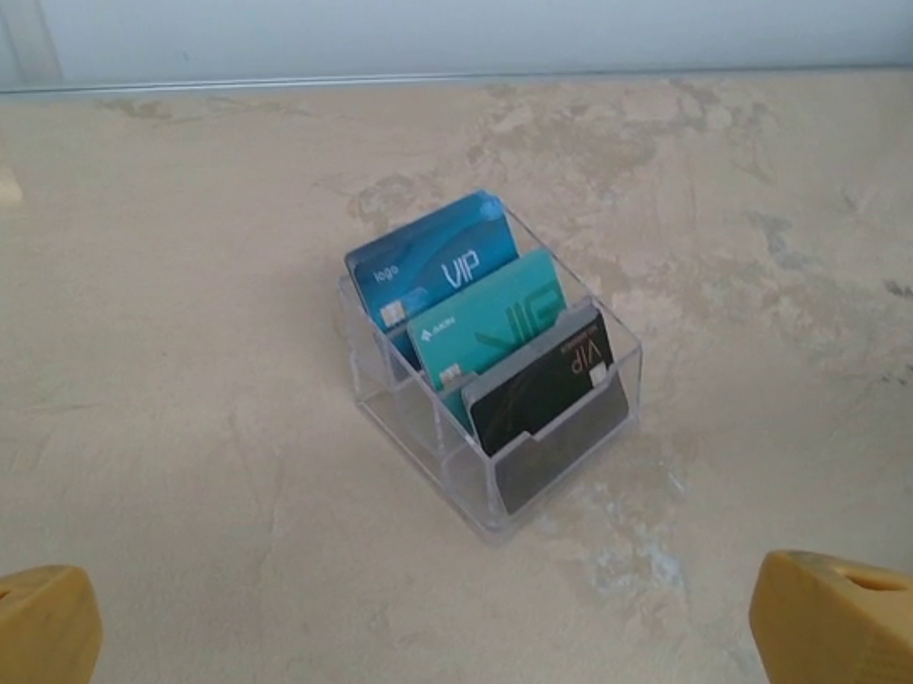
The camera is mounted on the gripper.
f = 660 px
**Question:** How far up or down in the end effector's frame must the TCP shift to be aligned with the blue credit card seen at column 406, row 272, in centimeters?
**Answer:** 2.8 centimeters down

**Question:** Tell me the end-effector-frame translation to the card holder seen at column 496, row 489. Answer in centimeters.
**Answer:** 3.2 centimeters right, 9.7 centimeters down and 14.4 centimeters forward

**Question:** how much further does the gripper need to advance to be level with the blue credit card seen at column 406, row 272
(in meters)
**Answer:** Roughly 0.208 meters

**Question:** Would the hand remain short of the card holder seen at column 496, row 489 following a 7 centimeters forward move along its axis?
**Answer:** Yes

